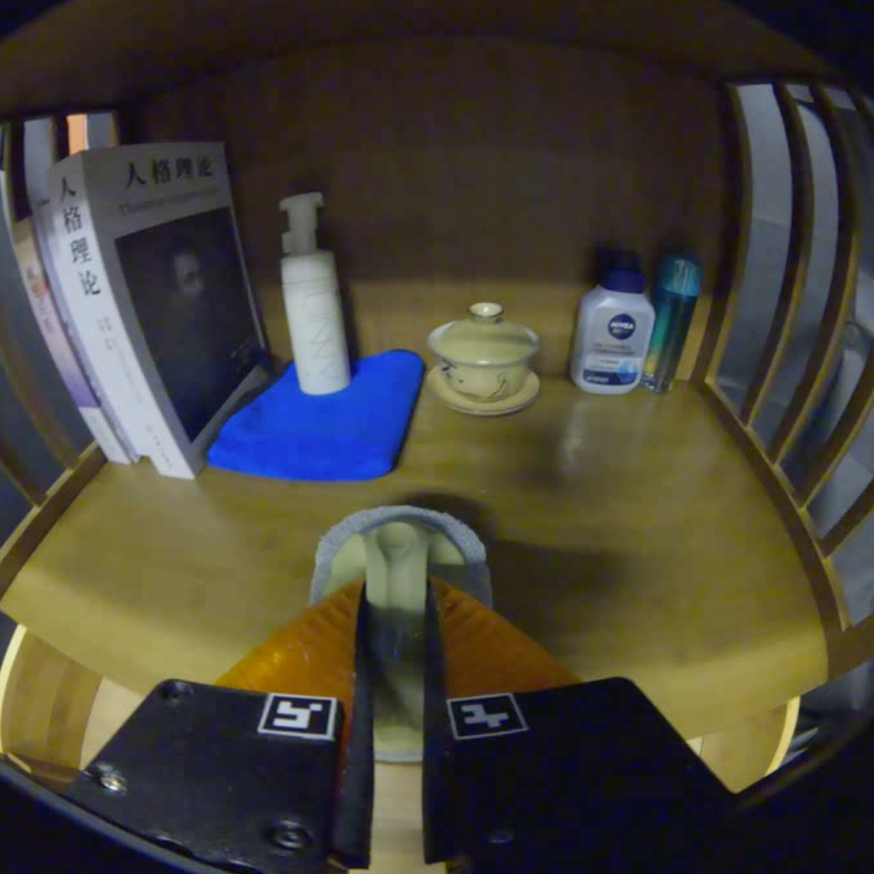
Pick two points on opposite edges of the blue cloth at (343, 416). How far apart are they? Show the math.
Real span ≈ 13.3 cm
Edge pixels: (227, 421), (410, 414)
Span in the image = √((410 − 227)² + (421 − 414)²) = 183 px
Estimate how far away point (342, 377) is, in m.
0.335
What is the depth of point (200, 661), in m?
0.155
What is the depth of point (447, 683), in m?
0.077
